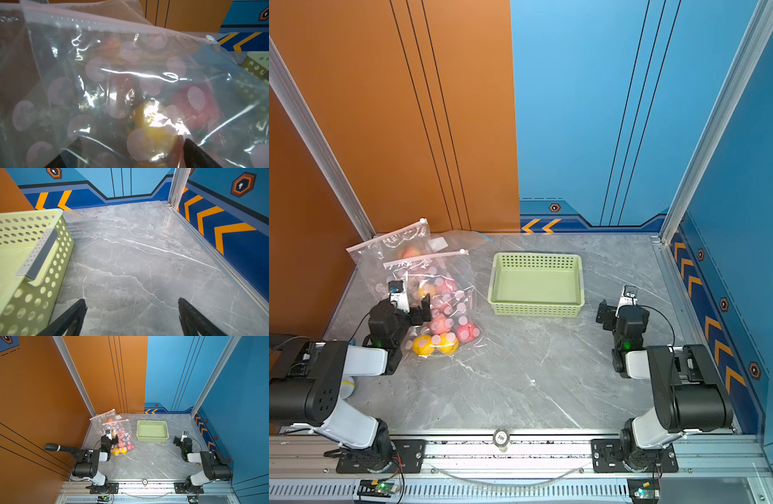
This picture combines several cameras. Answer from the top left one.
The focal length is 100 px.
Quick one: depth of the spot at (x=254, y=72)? 21.4 centimetres
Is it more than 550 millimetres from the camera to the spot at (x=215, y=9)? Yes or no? No
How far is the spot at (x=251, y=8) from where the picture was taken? 35.5 centimetres
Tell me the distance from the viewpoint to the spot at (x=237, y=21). 37.8 centimetres
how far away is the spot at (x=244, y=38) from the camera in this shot 41.4 centimetres
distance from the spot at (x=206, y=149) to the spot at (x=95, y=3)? 23.6 centimetres
